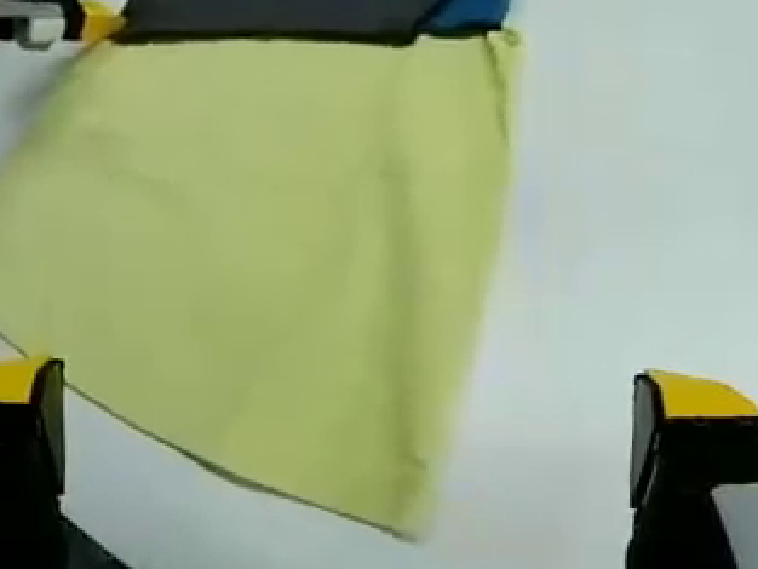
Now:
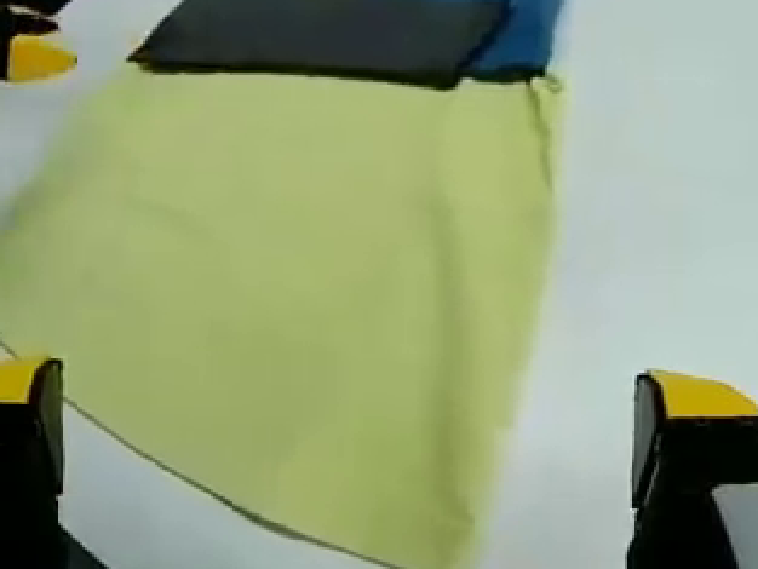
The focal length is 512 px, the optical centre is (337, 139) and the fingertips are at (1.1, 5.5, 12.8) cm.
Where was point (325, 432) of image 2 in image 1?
[282, 383]
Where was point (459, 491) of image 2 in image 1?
[412, 442]
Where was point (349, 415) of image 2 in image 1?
[305, 365]
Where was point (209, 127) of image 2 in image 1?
[178, 93]
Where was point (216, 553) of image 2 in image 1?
[184, 509]
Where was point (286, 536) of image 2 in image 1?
[245, 486]
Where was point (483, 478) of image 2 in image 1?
[437, 427]
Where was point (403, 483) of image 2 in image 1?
[357, 433]
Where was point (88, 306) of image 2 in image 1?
[65, 281]
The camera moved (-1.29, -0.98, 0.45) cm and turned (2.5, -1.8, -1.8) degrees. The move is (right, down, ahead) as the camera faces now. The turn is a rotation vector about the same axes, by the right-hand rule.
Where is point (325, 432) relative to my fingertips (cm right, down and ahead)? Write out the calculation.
In image 1: (282, 383)
Lens distortion: too large to triangulate
Depth by eye ≈ 16.4 cm
Right of the camera ≈ -0.4 cm
Down from the camera ≈ 10.6 cm
Offset = (right, down, depth) − fingertips = (-0.4, 10.6, 16.4) − (1.1, 5.5, 12.8) = (-1.5, 5.1, 3.6) cm
If I closed now, would that point be between the fingertips? no
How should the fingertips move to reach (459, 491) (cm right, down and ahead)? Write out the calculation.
In image 1: (412, 442)
Lens distortion: too large to triangulate
Depth by eye ≈ 13.5 cm
Right of the camera ≈ 3.9 cm
Down from the camera ≈ 11.5 cm
Offset = (right, down, depth) − fingertips = (3.9, 11.5, 13.5) − (1.1, 5.5, 12.8) = (2.8, 6.0, 0.7) cm
If I closed now, would that point be between the fingertips? no
